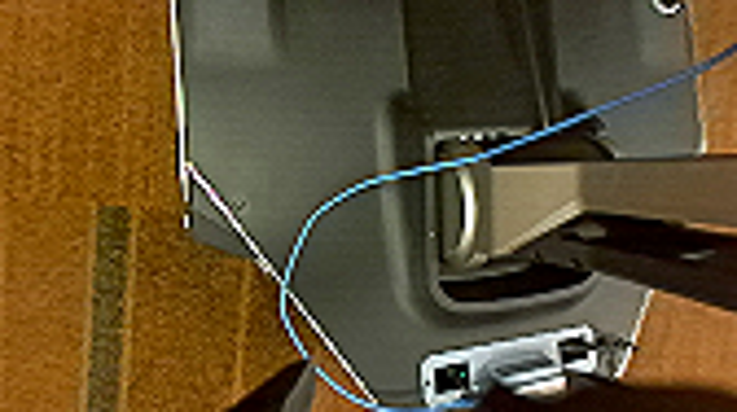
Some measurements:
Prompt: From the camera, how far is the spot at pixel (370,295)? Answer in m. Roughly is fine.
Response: 0.40 metres

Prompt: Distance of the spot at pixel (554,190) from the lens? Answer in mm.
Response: 275 millimetres

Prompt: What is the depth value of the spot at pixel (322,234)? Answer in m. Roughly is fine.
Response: 0.39 metres

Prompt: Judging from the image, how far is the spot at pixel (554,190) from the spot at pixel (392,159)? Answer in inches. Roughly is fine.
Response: 7 inches

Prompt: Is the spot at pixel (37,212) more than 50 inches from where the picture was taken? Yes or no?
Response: No

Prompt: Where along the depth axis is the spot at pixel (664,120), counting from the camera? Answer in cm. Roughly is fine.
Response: 52 centimetres

